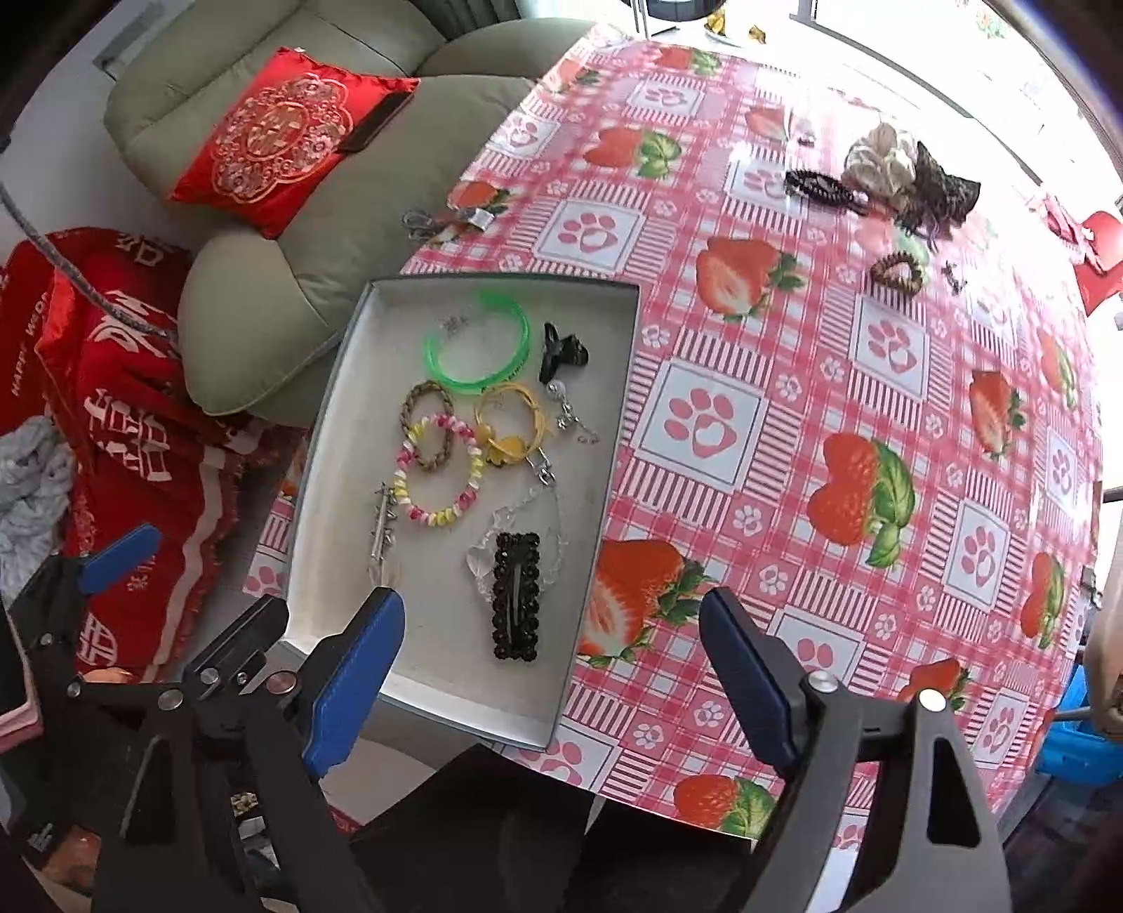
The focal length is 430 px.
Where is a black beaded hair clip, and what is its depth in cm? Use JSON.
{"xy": [516, 550], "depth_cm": 26.8}
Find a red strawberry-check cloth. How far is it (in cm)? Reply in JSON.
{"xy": [879, 464], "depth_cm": 23.5}
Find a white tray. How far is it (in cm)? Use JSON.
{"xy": [446, 673], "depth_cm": 26.9}
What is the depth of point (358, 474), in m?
0.304
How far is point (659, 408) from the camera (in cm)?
27.3
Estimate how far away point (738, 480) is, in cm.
25.6
